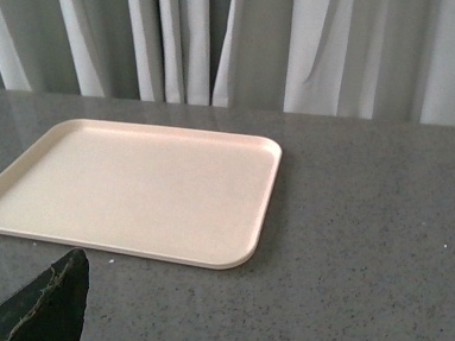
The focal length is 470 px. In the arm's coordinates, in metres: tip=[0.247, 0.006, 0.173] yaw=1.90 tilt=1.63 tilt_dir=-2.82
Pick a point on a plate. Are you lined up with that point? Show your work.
Plate: pixel (133, 189)
Spot straight below the gripper: below the image
Gap right in the image ≈ -0.136 m
Gap up in the image ≈ 0.374 m
Image right, in the arm's axes = (cos(yaw), sin(yaw)) = (cos(1.90), sin(1.90)) = (-0.323, 0.946)
Image up, in the arm's axes = (-sin(yaw), cos(yaw)) = (-0.946, -0.323)
Move = gap right * image right + gap up * image up = -0.136 * (-0.323, 0.946) + 0.374 * (-0.946, -0.323) = (-0.310, -0.249) m
Target = tip + move = (0.247, 0.006) + (-0.310, -0.249) = (-0.063, -0.243) m
Distance to move = sqrt((-0.310)^2 + (-0.249)^2) = 0.398 m
Lined up (within 0.02 m)? 0.398 >= 0.02, so no
